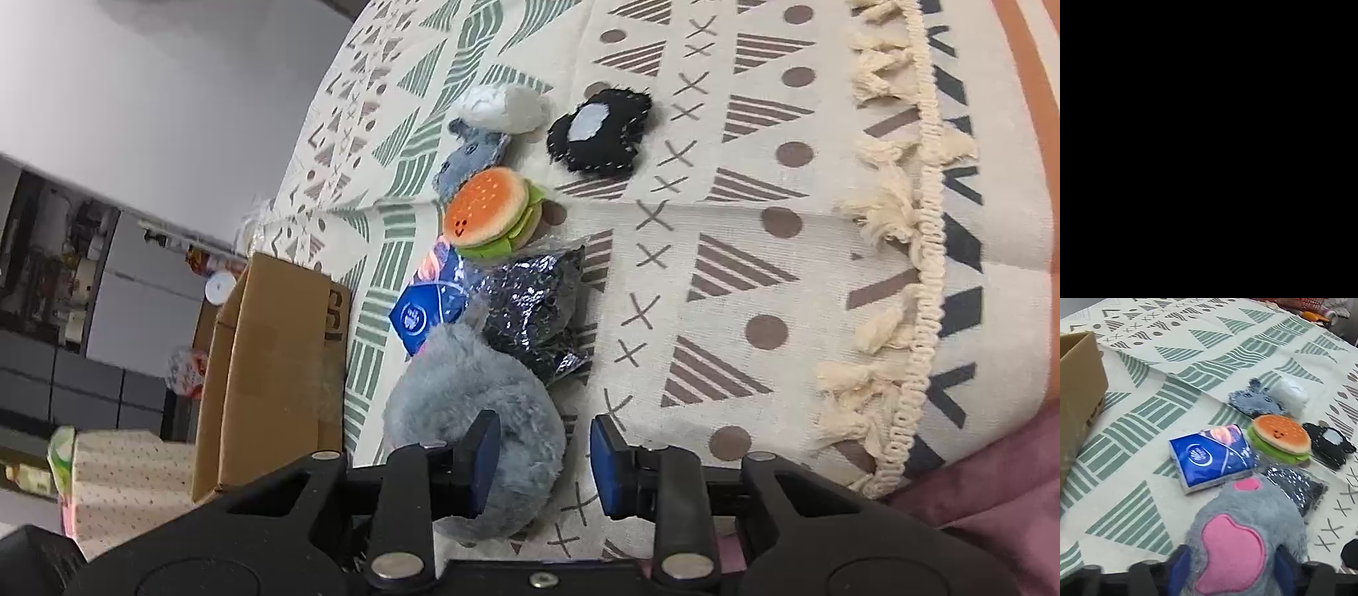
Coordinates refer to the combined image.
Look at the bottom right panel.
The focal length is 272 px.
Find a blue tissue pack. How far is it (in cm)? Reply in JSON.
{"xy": [1209, 459], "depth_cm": 23.3}
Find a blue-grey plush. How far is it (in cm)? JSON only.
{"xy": [1255, 400], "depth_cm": 28.4}
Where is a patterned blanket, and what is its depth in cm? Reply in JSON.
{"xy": [1199, 353], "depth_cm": 37.8}
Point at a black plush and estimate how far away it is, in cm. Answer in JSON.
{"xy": [1330, 443], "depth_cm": 27.7}
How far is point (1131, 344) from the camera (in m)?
0.384
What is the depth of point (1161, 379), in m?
0.310
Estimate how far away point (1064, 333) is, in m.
0.374
